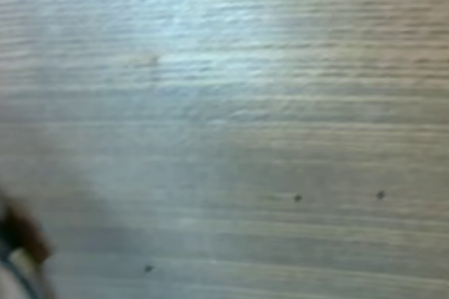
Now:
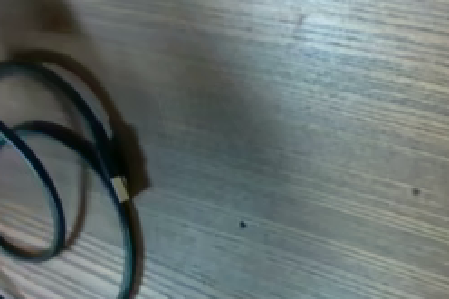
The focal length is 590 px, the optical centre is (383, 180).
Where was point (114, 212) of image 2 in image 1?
[22, 287]
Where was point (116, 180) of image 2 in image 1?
[15, 255]
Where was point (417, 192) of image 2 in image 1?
[299, 199]
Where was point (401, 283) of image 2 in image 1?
[306, 287]
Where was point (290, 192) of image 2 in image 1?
[185, 227]
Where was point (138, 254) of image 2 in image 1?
out of view
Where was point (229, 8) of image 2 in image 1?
[84, 65]
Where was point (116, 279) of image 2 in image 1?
out of view
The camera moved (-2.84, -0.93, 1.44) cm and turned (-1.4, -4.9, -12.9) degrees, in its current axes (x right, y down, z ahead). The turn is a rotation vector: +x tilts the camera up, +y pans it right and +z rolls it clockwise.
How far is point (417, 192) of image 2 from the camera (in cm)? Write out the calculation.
Match in image 1: (299, 199)
Lens distortion: small
With the camera's turn undone = (299, 199) rotated by (1.4, 4.9, 12.9) degrees = (349, 171)
Shift in x = 349 - 417 = -68 px
Pixels from centre = 349 - 383 = -34 px
Depth = (focal length * move right - pixels from centre * move ahead) / shift = (590 * (-2.84) - (-34) * 1.44) / (-68) = (-1675.6 - (-48.96)) / (-68) = -1626.64 / (-68) = 23.9 cm
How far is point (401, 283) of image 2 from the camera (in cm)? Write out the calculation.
Match in image 1: (306, 287)
Lens distortion: small
With the camera's turn undone = (306, 287) rotated by (1.4, 4.9, 12.9) degrees = (337, 257)
Shift in x = 337 - 401 = -64 px
Pixels from centre = 337 - 383 = -46 px
Depth = (focal length * move right - pixels from centre * move ahead) / shift = (590 * (-2.84) - (-46) * 1.44) / (-64) = (-1675.6 - (-66.24)) / (-64) = -1609.36 / (-64) = 25.1 cm
